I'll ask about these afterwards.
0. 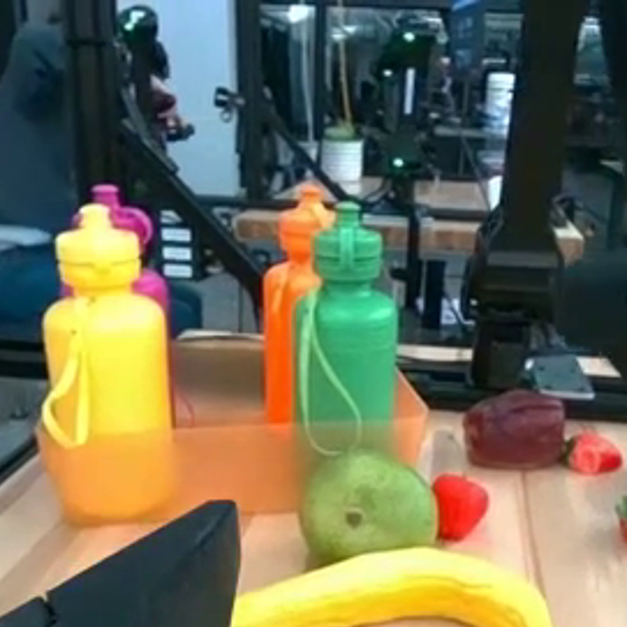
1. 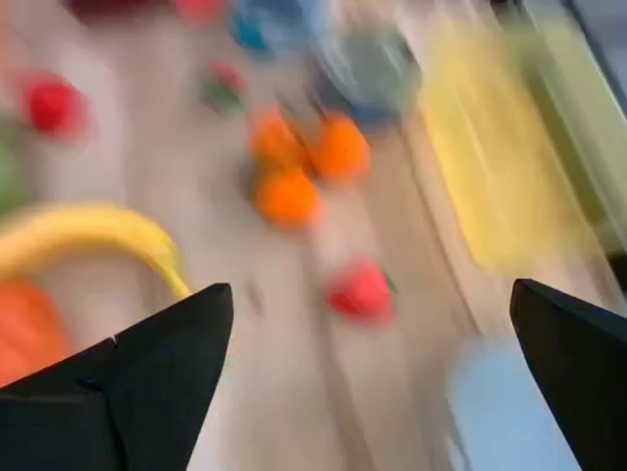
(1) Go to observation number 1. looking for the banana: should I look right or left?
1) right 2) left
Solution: 2
